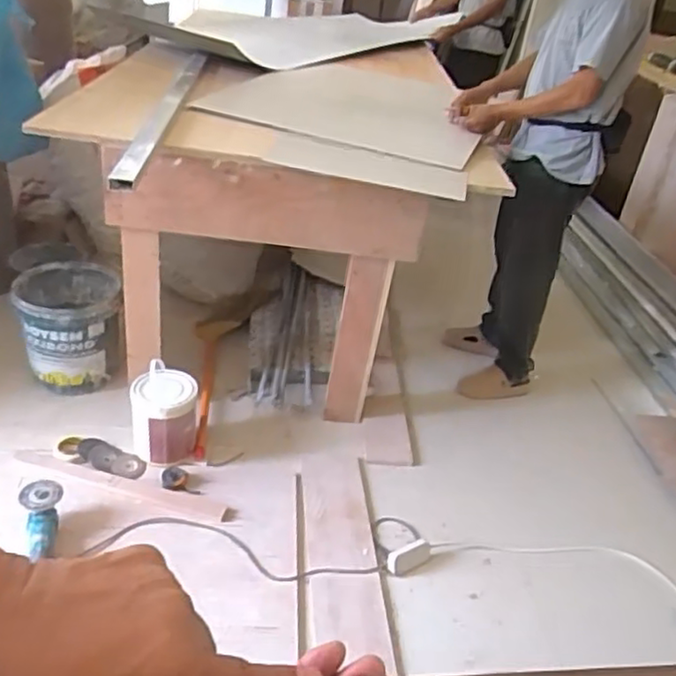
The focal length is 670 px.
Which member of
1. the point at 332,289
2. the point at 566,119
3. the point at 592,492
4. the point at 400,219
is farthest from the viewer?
the point at 332,289

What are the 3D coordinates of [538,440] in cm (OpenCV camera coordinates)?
(68.9, 35.3, 230.1)

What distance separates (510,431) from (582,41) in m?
1.240

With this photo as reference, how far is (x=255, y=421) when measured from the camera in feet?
6.971

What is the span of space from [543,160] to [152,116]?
1160 mm

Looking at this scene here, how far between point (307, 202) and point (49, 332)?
0.873 meters

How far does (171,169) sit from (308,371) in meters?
0.884

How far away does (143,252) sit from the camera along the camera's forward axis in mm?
1987

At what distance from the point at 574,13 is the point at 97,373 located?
5.722ft

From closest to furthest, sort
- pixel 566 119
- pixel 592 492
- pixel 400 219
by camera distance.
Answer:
pixel 400 219 < pixel 566 119 < pixel 592 492

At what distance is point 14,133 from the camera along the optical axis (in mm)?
2185

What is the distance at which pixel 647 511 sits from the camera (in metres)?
2.092

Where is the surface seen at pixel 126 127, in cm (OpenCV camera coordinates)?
(-55.1, -54.9, 174.8)

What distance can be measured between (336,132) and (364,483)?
1.032 metres

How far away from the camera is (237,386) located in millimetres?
2358

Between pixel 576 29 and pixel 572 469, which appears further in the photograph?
pixel 572 469

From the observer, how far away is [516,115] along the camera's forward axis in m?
2.064

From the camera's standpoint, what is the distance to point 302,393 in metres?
2.279

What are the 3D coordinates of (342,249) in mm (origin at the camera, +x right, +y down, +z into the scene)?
(13, -240, 1818)

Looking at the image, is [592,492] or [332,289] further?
[332,289]

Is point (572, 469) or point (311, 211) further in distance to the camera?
point (572, 469)

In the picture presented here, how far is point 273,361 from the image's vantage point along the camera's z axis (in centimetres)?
231.9

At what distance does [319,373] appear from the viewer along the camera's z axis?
2313 mm
